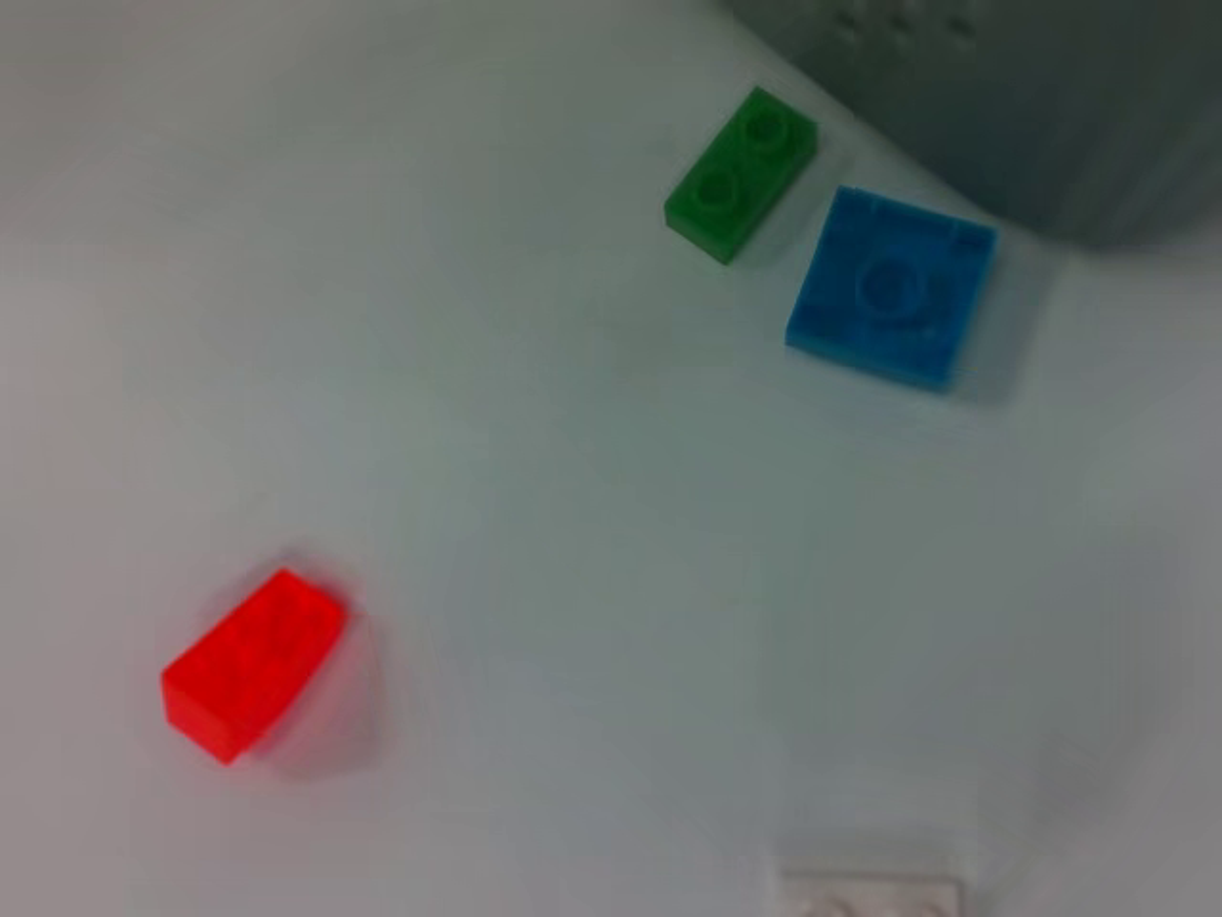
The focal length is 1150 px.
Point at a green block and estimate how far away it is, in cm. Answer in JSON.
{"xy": [753, 161], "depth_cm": 23.6}
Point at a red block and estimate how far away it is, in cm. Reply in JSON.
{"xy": [231, 686], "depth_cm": 21.3}
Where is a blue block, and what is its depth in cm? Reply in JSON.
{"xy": [892, 285], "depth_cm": 22.9}
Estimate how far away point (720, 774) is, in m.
0.219
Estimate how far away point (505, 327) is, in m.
0.242
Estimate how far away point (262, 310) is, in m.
0.248
